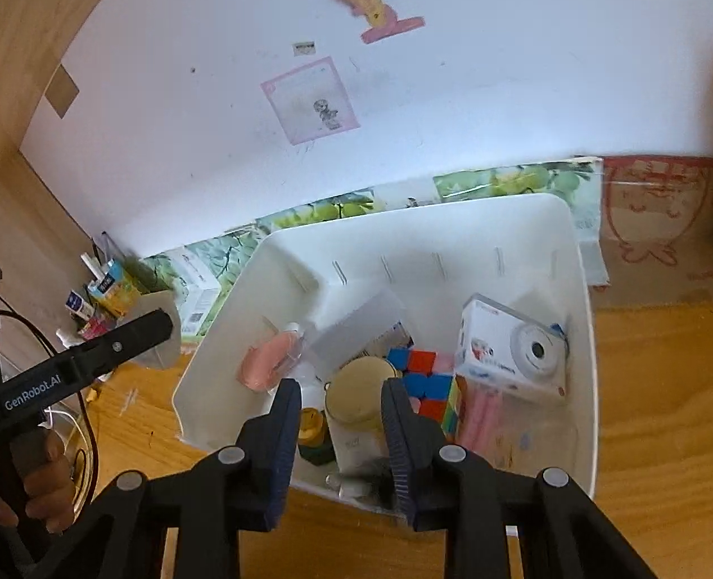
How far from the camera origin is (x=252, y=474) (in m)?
0.07

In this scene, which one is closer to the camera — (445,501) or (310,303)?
(445,501)

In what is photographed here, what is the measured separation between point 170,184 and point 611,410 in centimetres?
52.1

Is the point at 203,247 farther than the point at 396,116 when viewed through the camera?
Yes

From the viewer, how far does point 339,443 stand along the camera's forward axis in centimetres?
21.8

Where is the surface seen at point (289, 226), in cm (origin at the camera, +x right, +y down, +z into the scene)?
(-7.7, -7.4, 39.4)

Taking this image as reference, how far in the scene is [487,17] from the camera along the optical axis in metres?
0.18

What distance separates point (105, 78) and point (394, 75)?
0.33 meters

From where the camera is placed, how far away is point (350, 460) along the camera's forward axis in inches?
8.18

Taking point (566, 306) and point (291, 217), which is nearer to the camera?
point (566, 306)

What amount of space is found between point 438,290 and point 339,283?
0.398 ft

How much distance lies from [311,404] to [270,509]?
0.26 meters

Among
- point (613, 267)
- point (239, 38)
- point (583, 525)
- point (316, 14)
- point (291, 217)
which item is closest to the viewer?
point (583, 525)

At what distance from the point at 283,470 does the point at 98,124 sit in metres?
0.48

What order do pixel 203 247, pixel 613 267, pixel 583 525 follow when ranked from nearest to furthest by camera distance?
1. pixel 583 525
2. pixel 613 267
3. pixel 203 247

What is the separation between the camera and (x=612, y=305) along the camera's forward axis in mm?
246

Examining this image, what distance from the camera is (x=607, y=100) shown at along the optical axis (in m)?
0.19

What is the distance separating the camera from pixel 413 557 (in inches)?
7.37

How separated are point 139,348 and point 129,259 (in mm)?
511

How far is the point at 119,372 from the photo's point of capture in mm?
512

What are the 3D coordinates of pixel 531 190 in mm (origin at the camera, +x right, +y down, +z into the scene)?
(155, -88, 272)

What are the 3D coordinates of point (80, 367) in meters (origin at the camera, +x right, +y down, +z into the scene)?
(-0.119, 0.033, 0.112)

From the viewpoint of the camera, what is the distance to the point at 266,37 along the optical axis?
22.9 cm
